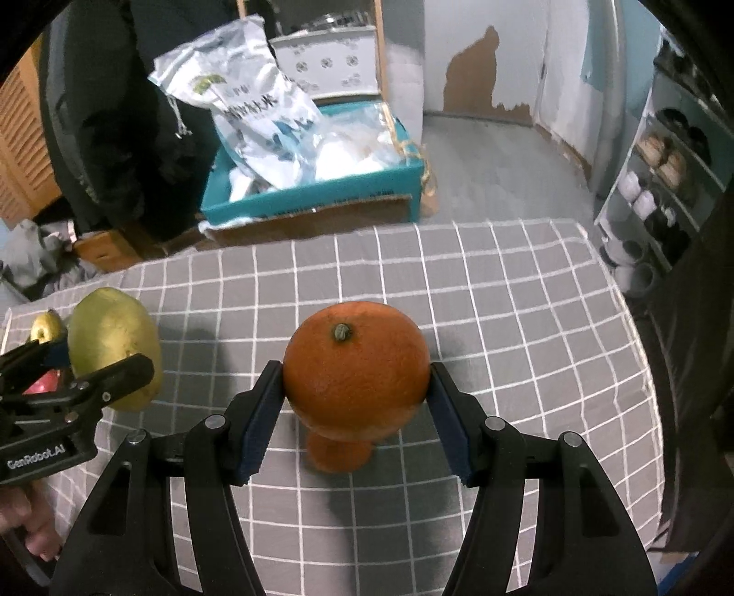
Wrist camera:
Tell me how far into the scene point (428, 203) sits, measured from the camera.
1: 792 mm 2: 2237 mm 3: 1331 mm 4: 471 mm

4

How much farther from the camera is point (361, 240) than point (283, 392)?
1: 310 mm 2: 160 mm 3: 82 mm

2

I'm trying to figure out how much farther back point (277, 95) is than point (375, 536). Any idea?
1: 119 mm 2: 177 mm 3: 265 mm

3

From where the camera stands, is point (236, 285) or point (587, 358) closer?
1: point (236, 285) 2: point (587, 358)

2

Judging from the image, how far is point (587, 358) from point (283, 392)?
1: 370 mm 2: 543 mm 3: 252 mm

3

